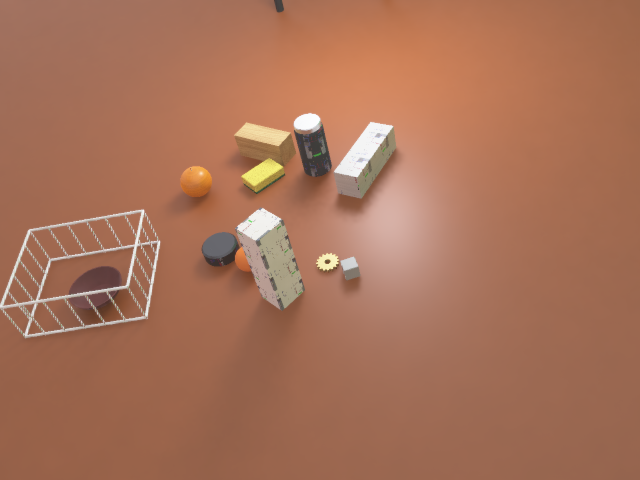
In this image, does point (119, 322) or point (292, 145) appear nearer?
point (119, 322)

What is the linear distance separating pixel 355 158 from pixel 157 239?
0.522 m

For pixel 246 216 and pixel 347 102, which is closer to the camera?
pixel 246 216

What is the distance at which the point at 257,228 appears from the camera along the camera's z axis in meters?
1.281

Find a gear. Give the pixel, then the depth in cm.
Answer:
[329, 266], 145.9 cm

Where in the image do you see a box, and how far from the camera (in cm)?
(365, 160), 159.4 cm

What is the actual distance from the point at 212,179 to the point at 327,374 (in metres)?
0.714

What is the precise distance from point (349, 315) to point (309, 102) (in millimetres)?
804

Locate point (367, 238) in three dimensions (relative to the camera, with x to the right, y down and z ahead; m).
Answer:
(0.108, -0.003, 1.509)

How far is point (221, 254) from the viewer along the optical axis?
1511 mm

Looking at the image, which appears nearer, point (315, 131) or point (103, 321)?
point (103, 321)

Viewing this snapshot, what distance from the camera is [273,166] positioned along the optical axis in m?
1.710

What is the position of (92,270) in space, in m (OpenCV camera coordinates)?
(-0.535, 0.072, 1.558)

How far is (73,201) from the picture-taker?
181.5 centimetres

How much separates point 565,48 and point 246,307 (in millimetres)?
1191

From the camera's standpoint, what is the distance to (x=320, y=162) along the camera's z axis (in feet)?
5.437

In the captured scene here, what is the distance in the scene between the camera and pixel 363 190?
1603mm

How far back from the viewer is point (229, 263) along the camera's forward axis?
5.018 feet

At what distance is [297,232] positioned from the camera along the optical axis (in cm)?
156.5
